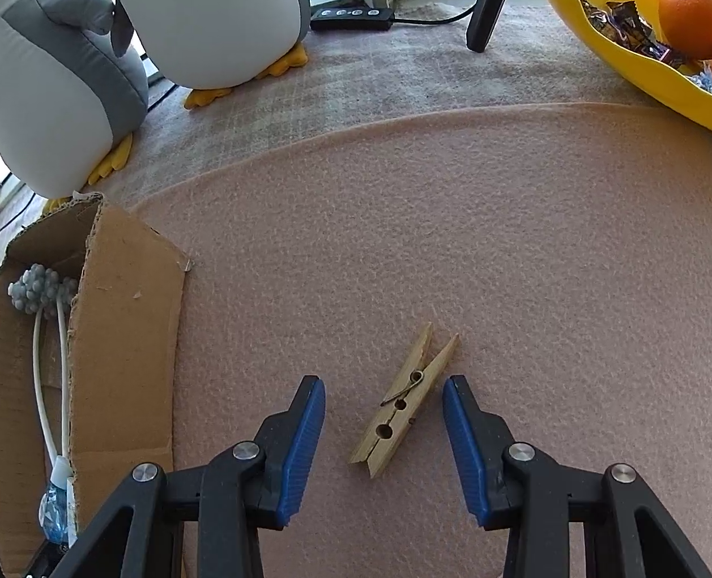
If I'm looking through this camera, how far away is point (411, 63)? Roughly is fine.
Point (411, 63) appears at a camera distance of 189 mm.
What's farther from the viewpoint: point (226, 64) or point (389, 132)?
Of point (226, 64) and point (389, 132), the one farther from the camera is point (226, 64).
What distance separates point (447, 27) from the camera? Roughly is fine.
From where the picture was taken, point (447, 27) is about 198 mm away.
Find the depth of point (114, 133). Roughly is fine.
From where the picture was taken, point (114, 133) is about 220 mm away.
